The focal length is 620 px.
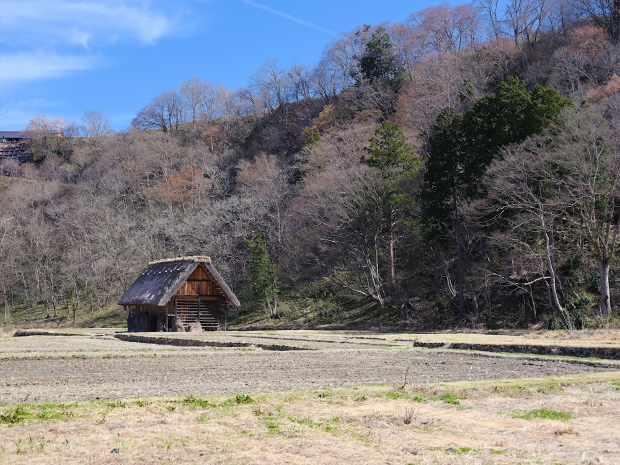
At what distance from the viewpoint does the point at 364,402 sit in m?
9.26

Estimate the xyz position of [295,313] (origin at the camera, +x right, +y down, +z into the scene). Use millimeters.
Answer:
(-1073, 5958, 45625)

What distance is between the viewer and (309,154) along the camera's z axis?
58938 mm

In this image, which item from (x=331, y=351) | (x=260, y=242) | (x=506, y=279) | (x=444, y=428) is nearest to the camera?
(x=444, y=428)

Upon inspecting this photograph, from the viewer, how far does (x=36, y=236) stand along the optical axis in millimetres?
65188

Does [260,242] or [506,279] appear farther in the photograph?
[260,242]

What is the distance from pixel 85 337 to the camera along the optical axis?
33.7 metres

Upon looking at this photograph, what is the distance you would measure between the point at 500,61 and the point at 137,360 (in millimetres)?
54825

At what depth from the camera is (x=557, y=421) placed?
7848 millimetres

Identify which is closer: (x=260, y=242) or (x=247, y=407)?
(x=247, y=407)

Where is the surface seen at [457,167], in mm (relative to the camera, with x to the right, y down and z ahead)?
(8606, -3807, 36062)

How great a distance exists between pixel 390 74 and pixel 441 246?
37.5 metres

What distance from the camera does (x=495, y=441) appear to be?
266 inches

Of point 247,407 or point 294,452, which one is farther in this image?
point 247,407

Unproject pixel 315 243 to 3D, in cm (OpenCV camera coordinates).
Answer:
(47, 91, 4897)

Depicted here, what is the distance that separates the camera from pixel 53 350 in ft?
69.0

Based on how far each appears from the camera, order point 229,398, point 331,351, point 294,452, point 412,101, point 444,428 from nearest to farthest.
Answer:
point 294,452
point 444,428
point 229,398
point 331,351
point 412,101

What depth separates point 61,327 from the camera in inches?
2125

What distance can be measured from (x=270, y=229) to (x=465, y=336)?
31195 millimetres

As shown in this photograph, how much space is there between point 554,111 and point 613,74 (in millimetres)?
15989

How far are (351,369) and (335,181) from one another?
101 ft

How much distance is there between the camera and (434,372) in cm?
1350

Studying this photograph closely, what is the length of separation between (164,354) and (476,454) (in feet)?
49.0
